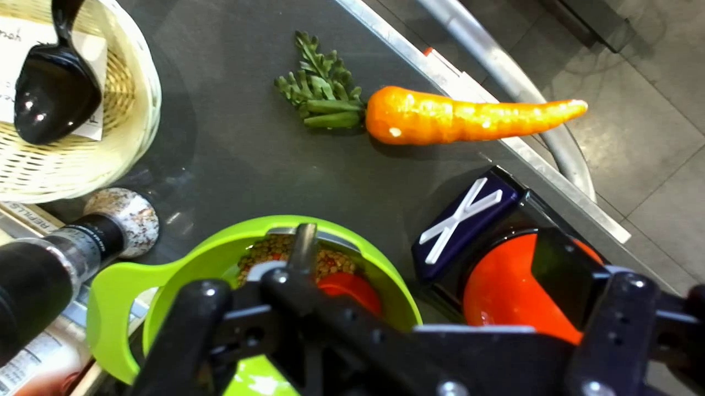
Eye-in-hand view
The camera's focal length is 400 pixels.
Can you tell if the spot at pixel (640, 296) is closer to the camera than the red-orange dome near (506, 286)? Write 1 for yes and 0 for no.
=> 1
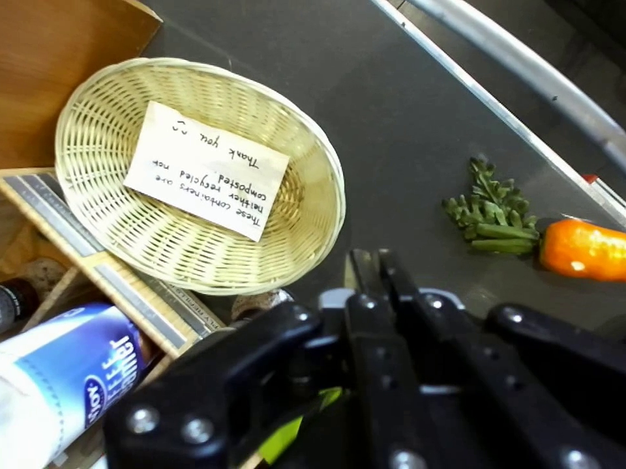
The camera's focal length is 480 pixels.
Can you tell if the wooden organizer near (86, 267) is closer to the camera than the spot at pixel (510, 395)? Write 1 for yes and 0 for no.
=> 0
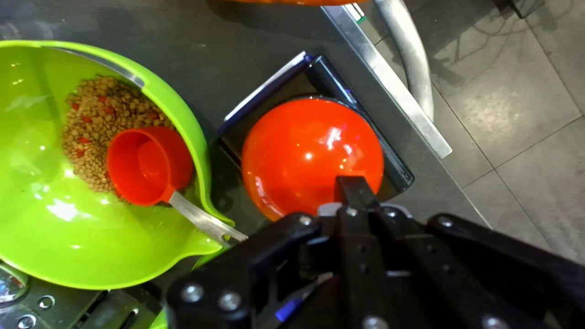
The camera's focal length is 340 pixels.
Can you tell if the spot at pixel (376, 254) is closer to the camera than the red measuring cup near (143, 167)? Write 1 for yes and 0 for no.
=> 1
